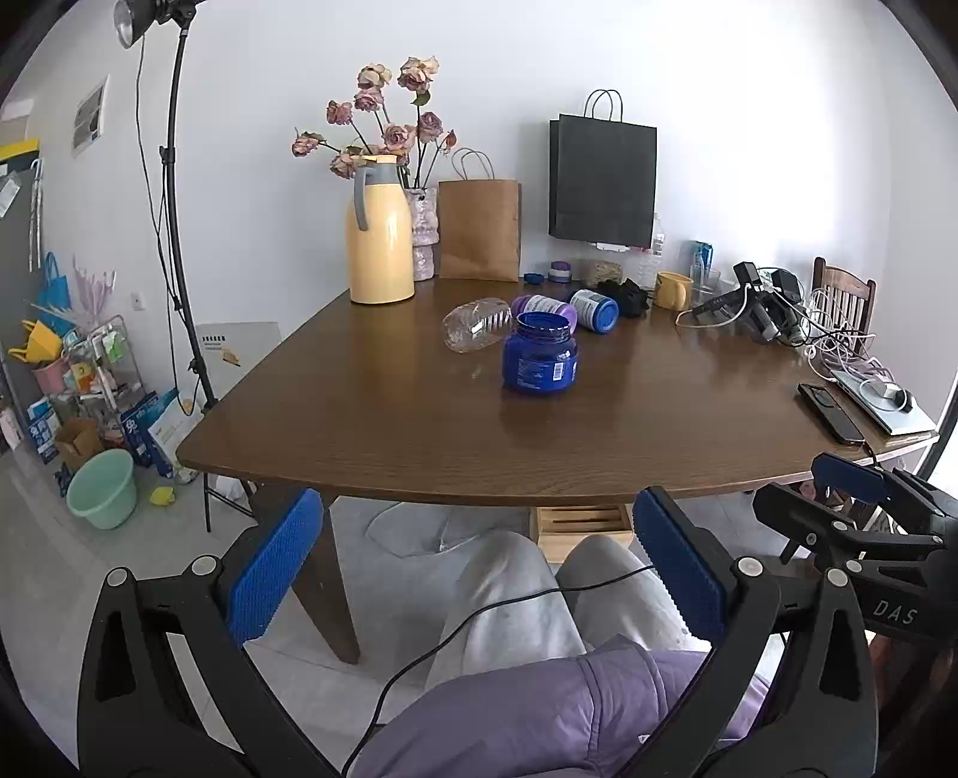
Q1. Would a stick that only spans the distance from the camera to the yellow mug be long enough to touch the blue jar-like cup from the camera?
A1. Yes

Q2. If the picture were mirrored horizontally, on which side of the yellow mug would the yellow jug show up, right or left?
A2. Right

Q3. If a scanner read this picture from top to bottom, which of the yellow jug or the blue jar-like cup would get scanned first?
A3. The yellow jug

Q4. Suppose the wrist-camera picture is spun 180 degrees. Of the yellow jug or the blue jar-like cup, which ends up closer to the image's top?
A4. The blue jar-like cup

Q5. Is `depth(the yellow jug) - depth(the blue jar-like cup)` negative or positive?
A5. Positive

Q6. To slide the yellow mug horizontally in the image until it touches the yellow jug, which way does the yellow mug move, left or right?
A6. Left

